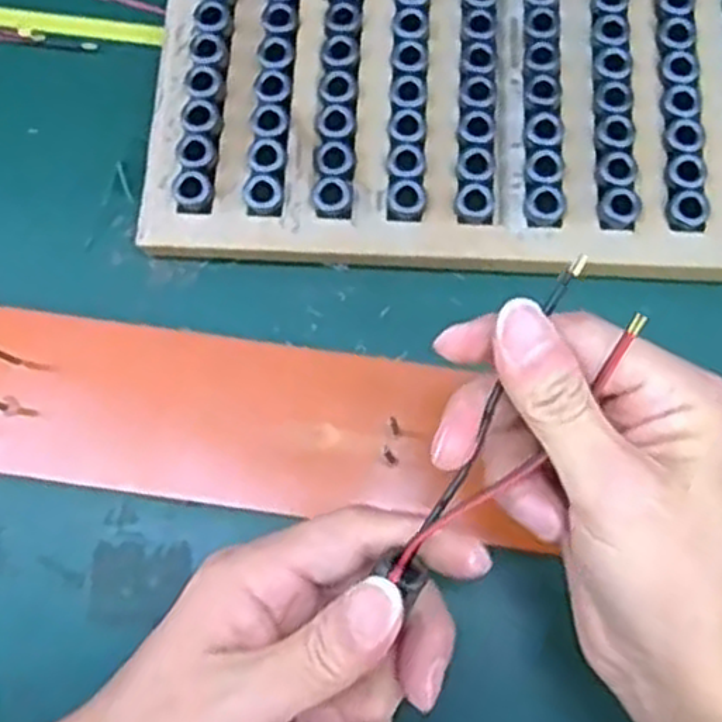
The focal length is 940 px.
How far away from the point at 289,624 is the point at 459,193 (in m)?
0.192

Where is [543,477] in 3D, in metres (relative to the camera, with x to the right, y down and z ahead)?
(0.059, 0.037, 0.303)

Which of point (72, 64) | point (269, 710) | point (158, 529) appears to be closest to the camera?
point (269, 710)

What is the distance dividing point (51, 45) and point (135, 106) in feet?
0.185

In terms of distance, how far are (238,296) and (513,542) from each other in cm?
16.3

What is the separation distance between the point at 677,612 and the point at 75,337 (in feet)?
0.912

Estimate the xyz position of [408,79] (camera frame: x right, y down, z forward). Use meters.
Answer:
(0.022, -0.129, 0.418)

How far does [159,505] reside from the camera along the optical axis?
416 mm

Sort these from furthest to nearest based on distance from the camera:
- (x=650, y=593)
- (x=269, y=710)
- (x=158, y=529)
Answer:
(x=158, y=529), (x=269, y=710), (x=650, y=593)

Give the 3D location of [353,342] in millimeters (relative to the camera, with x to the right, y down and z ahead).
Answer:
(-3, -9, 424)

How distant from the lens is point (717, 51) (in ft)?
1.347

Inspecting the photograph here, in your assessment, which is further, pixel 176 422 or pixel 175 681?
pixel 176 422

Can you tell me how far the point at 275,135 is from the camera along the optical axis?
41.6 centimetres

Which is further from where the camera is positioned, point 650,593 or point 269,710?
point 269,710

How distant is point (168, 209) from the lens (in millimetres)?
417

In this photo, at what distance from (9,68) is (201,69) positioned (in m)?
0.108

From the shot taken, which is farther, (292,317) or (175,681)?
(292,317)

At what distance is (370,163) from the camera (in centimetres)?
41.6

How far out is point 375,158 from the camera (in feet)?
1.365

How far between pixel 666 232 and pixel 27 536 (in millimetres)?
304

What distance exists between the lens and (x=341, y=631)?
0.300 meters

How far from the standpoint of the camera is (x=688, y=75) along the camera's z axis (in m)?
0.409

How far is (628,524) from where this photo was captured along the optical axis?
0.273 m
